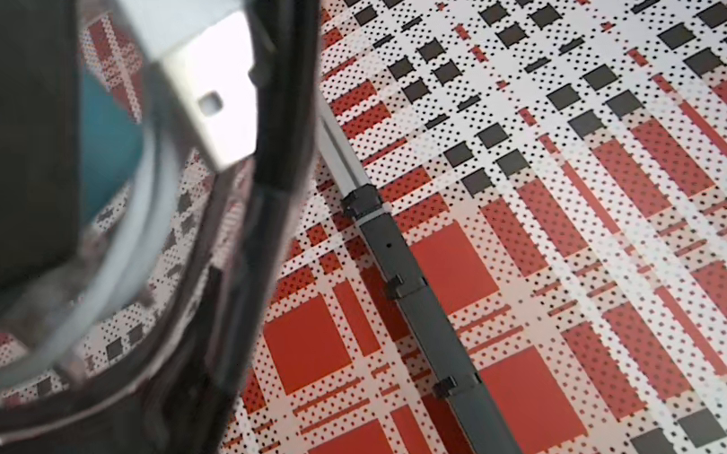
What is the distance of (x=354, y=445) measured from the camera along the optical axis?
0.574m

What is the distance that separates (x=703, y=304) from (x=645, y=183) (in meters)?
0.097

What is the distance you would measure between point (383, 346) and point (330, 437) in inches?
3.54

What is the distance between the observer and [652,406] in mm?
545

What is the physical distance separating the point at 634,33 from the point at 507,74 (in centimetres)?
10.7

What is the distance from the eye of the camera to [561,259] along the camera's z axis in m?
0.587

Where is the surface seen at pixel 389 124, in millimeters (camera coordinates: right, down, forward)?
(21, -101, 656)

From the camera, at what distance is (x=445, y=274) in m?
0.601

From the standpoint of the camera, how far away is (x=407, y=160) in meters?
0.641

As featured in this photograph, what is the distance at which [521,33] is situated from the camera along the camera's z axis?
661mm

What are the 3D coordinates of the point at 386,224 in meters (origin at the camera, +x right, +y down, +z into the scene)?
(0.014, -0.004, 0.584)

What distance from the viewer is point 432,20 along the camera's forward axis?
0.684 meters

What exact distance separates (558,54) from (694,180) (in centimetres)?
15.1

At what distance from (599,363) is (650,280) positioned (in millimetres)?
74

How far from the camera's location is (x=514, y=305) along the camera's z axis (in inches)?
22.96

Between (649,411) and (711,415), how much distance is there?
36mm

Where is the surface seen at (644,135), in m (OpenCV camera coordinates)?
(0.225, -0.077, 0.609)

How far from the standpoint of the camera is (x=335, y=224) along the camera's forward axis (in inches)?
25.09
